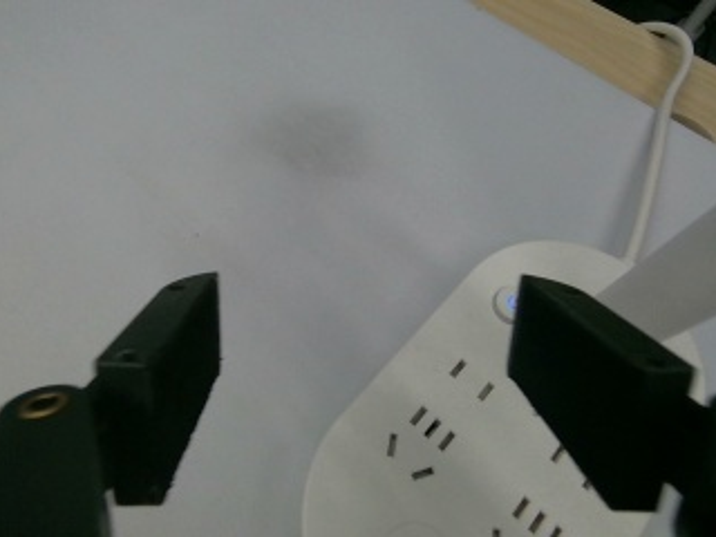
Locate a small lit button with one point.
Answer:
(509, 303)

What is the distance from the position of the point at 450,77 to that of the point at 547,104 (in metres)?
0.058

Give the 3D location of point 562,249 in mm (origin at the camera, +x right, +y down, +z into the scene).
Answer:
(87, -8, 217)

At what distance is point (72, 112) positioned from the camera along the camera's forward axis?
267 mm

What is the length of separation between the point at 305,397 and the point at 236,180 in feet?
0.393

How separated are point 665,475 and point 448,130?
0.232 meters

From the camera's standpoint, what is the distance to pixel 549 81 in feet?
0.995

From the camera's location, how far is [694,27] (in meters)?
1.192

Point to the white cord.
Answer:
[656, 168]

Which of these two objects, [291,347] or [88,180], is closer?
[291,347]

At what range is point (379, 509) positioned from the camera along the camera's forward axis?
163mm

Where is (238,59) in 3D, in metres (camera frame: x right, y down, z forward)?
(-0.074, -0.129, 0.294)

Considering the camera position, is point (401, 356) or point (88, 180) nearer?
point (401, 356)

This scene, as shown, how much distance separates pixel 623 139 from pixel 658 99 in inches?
1.96

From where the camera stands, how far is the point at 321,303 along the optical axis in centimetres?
22.7

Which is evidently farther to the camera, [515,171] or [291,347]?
[515,171]

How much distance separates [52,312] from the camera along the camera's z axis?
0.214 metres

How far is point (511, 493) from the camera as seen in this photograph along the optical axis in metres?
0.168

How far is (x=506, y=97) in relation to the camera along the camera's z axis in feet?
0.966
